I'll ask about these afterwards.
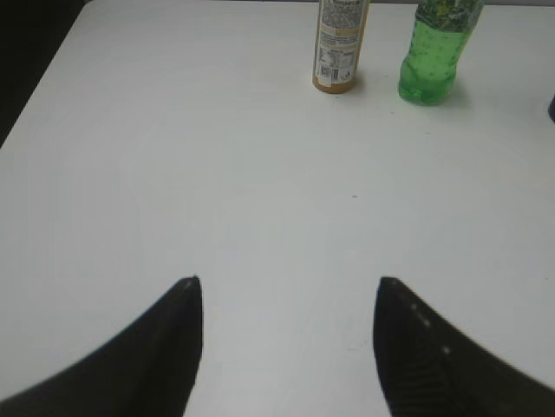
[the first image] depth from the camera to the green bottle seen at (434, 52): 17.7 inches
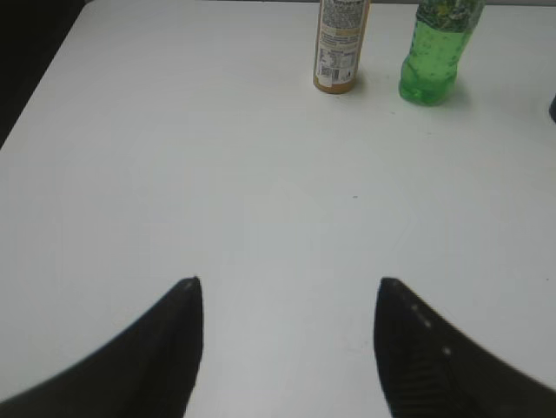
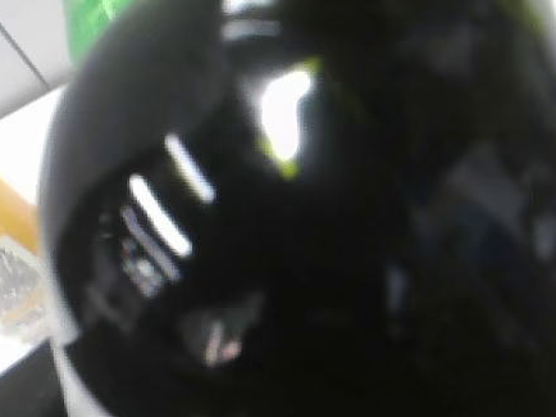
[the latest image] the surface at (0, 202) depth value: 9.7 inches
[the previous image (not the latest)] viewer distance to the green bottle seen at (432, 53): 17.8 inches
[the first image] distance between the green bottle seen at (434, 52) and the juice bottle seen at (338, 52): 3.9 inches
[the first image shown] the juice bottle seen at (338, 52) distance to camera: 18.5 inches
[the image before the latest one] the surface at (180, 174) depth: 17.3 inches
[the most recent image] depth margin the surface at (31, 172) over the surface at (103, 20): 9.3 inches
